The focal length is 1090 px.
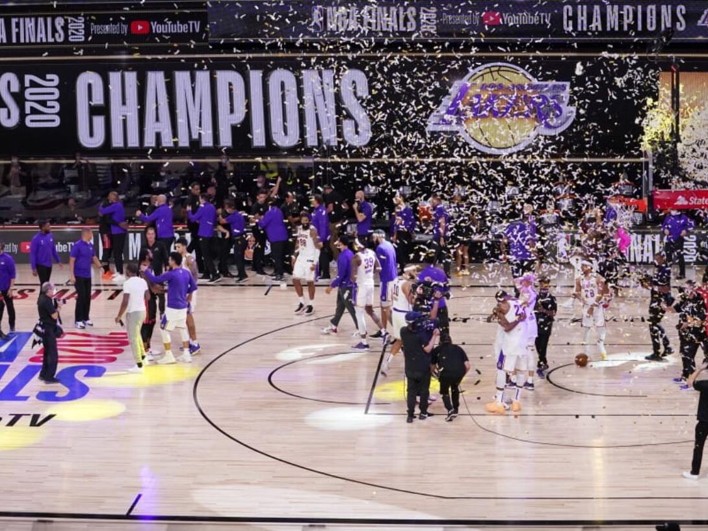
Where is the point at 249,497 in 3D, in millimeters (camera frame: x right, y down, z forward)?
(-1011, 2256, 10583)

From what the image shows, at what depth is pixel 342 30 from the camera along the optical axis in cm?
2219

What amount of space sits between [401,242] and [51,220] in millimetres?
7993

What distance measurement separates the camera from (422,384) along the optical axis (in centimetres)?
1247

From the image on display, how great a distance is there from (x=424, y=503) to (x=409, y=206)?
11803 millimetres

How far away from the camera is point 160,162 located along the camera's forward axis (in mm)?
23410

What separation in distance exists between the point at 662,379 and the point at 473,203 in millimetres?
9063

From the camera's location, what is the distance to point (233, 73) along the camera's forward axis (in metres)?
22.8

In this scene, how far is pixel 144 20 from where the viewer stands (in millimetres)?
22881

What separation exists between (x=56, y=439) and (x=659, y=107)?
15.5 metres

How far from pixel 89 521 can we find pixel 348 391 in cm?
466

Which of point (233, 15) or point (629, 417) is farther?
point (233, 15)

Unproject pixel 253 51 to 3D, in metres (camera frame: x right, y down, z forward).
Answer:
(-2.09, -4.47, 22.68)

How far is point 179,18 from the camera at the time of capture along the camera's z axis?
2273 centimetres

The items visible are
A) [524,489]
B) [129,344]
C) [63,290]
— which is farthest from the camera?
[63,290]

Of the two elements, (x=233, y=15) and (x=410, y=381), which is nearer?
(x=410, y=381)

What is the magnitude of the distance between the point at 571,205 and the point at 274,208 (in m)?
6.63

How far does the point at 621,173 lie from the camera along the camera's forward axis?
888 inches

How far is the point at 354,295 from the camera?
15.7 metres

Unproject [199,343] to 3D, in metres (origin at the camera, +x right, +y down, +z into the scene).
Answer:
(-2.31, 1.17, 16.36)

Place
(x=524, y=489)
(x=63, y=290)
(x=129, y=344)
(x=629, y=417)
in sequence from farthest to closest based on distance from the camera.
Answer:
1. (x=63, y=290)
2. (x=129, y=344)
3. (x=629, y=417)
4. (x=524, y=489)

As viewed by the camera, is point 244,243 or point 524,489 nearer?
point 524,489

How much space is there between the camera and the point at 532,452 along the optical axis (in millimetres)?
11689
